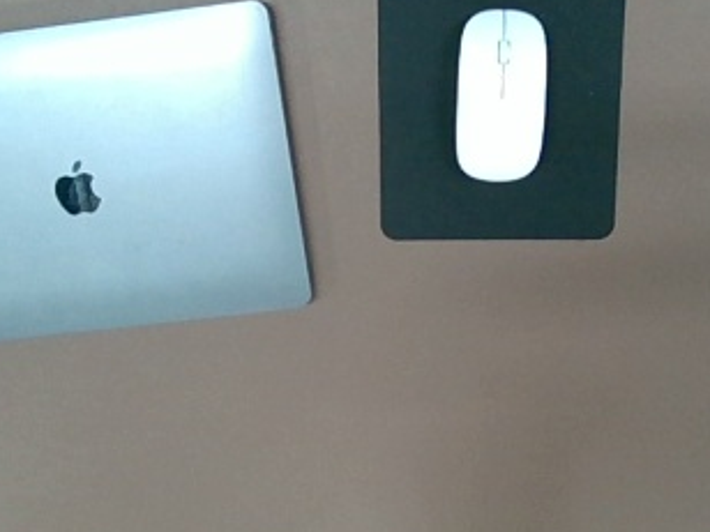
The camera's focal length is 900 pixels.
Taking depth into account, the spot at pixel column 261, row 208 and the spot at pixel column 227, row 482 are 0.219 m apart.
Measured point to point, the spot at pixel column 316, row 468 and the spot at pixel column 116, row 517 are 0.163 m apart.
In camera coordinates, the spot at pixel column 695, row 40 has a depth of 0.589 m.
The z-distance from the camera to the spot at pixel column 582, row 224 is 0.625 m.
The camera sees the spot at pixel column 261, row 208 at a depth of 0.629 m.
The spot at pixel column 227, row 482 appears at a camera distance of 0.693 m.
